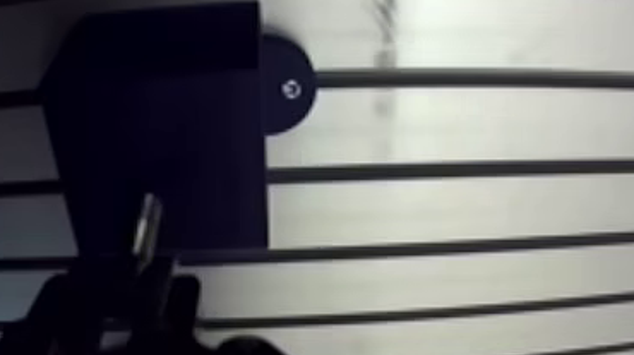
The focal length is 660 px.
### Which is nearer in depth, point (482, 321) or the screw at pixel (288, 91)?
The screw at pixel (288, 91)

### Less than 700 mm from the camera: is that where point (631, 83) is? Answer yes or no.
Yes

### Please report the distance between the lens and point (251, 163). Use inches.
Roughly 8.8 in

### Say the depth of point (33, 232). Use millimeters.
Roughly 320 mm

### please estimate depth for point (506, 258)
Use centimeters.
Roughly 35.6 cm

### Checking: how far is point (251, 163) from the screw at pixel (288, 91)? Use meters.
Roughly 0.062 m

